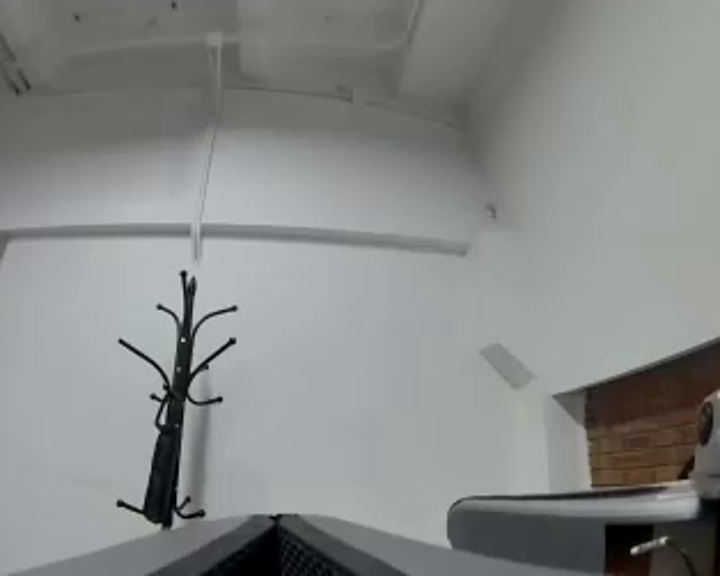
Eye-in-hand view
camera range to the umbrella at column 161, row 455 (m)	0.73
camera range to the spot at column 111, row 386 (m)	1.08
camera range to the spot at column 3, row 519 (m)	0.70
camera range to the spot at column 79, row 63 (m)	1.72
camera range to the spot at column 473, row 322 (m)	1.60
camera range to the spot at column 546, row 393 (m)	1.34
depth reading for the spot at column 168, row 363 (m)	1.19
